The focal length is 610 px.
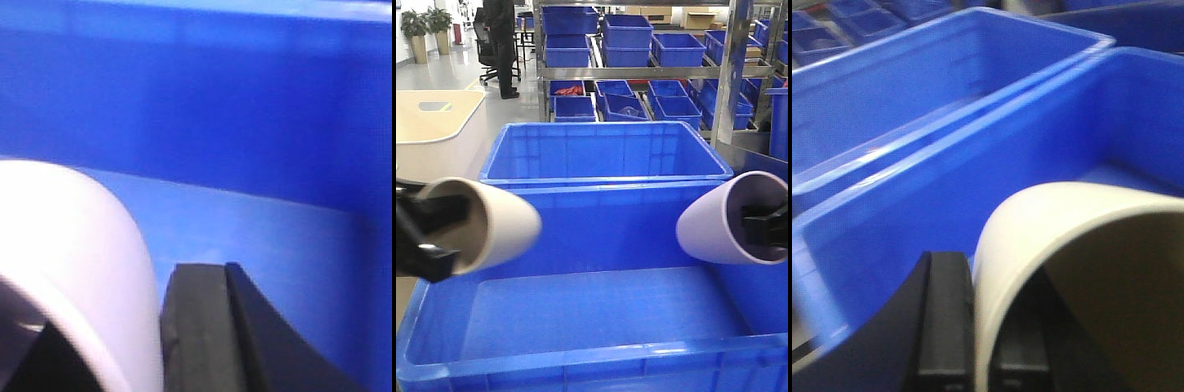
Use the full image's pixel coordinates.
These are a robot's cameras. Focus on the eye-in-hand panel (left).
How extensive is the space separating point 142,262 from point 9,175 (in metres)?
0.030

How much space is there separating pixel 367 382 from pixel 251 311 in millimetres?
282

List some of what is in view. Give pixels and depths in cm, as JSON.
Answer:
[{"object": "lilac cup", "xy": [2, 227], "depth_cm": 8.3}]

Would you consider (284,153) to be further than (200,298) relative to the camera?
Yes

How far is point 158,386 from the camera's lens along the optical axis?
88 millimetres

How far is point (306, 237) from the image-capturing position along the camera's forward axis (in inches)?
16.71

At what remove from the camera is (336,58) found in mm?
343

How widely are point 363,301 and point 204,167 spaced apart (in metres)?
0.134

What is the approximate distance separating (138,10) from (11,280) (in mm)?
295

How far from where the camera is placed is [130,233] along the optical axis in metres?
0.123

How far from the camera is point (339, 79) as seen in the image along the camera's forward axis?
353 mm

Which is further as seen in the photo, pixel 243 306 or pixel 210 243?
pixel 210 243

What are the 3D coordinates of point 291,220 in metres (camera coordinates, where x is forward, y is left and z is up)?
(0.433, -0.066, -0.016)

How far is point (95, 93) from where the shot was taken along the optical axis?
1.314 ft

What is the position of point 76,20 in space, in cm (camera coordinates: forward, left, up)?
(35.9, 7.2, 10.7)

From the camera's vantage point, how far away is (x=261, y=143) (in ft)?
1.326

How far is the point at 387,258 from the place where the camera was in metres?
0.367

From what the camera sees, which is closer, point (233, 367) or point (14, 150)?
point (233, 367)
